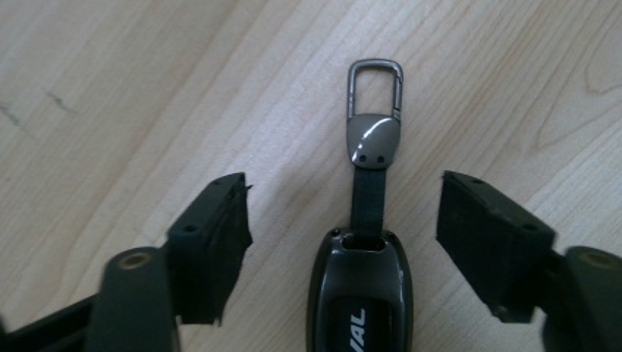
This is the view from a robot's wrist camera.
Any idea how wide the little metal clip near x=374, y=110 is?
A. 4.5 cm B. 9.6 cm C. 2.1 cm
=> C. 2.1 cm
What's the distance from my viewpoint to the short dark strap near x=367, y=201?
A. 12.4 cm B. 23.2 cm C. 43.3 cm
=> A. 12.4 cm
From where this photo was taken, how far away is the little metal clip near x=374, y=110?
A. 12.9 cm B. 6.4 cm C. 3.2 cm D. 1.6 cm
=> A. 12.9 cm
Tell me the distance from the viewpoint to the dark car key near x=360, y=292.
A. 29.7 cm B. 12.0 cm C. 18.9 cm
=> B. 12.0 cm
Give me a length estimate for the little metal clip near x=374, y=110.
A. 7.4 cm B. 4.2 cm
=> B. 4.2 cm
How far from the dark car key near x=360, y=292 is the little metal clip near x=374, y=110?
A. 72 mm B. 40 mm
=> A. 72 mm
